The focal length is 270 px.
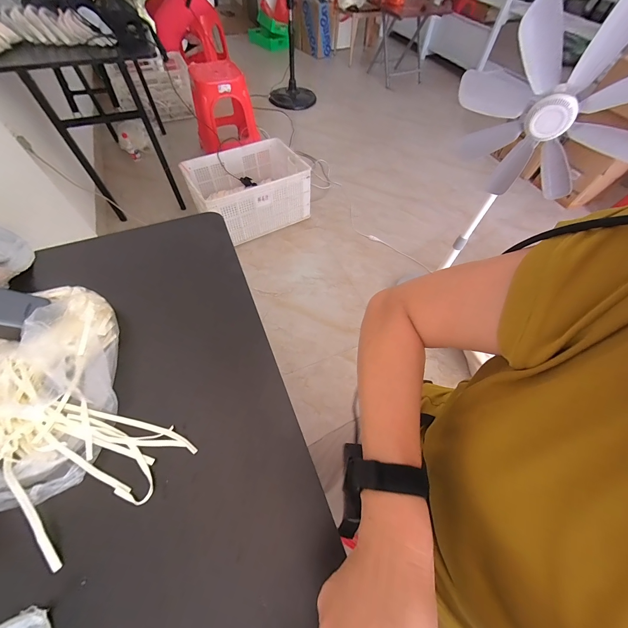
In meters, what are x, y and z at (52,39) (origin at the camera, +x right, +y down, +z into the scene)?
(-1.032, -1.083, 1.064)

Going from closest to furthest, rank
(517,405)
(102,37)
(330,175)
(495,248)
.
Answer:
(517,405)
(102,37)
(495,248)
(330,175)

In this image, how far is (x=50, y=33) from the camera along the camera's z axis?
1056mm

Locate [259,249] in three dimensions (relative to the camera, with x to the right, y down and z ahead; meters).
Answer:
(-0.320, -0.378, 1.579)

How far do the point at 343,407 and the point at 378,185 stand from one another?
5.047 feet

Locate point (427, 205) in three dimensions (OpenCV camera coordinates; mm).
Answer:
(766, -736, 1826)

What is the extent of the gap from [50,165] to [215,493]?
5.204 feet

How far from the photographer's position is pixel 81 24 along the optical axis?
40.75 inches

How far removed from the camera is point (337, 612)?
0.191m

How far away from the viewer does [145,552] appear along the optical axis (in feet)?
0.933

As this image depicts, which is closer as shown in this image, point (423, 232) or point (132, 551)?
point (132, 551)

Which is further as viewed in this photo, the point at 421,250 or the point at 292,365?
the point at 421,250

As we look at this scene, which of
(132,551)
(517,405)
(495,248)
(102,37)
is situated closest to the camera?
(517,405)

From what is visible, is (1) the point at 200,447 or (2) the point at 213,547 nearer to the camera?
(2) the point at 213,547

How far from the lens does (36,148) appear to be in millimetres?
1132

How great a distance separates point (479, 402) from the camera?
0.782ft

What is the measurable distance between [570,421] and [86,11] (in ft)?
5.926

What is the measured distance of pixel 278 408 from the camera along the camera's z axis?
40.3 cm

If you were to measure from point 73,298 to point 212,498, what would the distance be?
340 millimetres

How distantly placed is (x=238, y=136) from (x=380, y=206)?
54.93 inches

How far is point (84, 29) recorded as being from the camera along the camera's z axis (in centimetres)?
104.4

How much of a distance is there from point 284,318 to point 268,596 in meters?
1.091

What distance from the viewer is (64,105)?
119.7 centimetres
